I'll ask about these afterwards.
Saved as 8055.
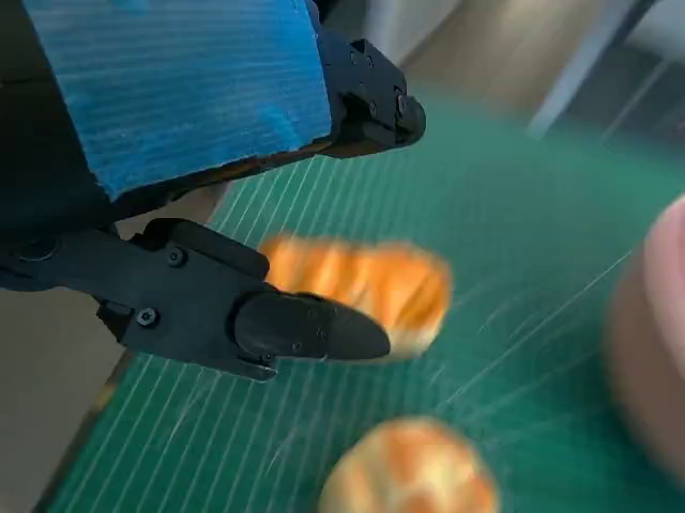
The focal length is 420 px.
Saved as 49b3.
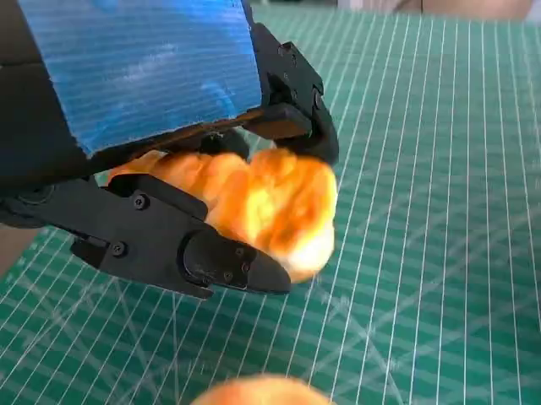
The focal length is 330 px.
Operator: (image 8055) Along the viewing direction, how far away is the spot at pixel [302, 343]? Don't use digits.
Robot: ten centimetres
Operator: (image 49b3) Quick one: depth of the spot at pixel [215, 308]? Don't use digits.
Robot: sixteen centimetres
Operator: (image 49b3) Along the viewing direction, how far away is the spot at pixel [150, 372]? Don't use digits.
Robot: fourteen centimetres
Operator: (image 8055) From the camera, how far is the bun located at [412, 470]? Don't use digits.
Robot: eighteen centimetres
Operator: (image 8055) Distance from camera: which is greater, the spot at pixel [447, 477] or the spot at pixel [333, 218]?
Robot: the spot at pixel [333, 218]
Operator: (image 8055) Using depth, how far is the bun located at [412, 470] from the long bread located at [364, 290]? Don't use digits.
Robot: nine centimetres
